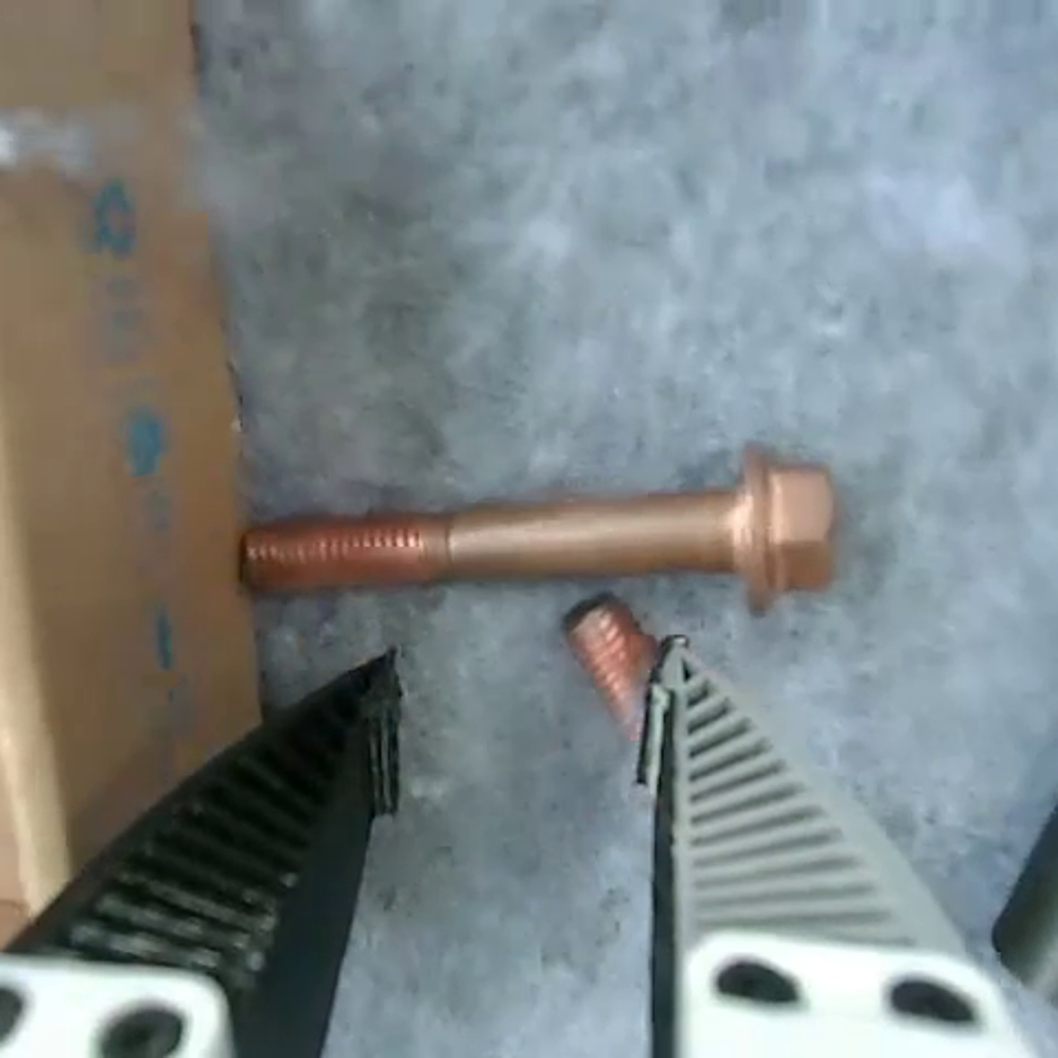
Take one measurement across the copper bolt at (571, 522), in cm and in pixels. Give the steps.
Real span ≈ 6.2 cm
Opposite edges: (334, 517), (834, 528)
Span in the image = √((834 − 334)² + (528 − 517)²) = 500 px
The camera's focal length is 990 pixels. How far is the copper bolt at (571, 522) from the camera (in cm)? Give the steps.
Depth = focal length × real span / span in the image = 990 × 6.2 / 500 = 12.3 cm
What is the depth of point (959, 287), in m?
0.111
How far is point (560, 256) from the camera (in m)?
0.118
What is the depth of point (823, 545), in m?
0.113
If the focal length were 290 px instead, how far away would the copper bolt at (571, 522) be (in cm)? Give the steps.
Depth = focal length × real span / span in the image = 290 × 6.2 / 500 = 3.6 cm
